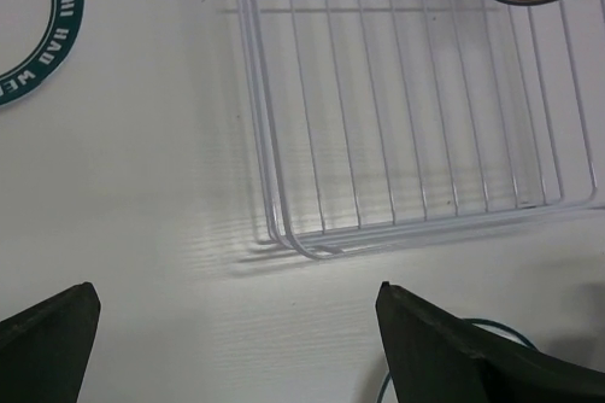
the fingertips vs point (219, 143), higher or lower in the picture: lower
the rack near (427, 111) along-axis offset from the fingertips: 10.5in
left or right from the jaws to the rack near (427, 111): right
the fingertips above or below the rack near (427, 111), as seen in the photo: below
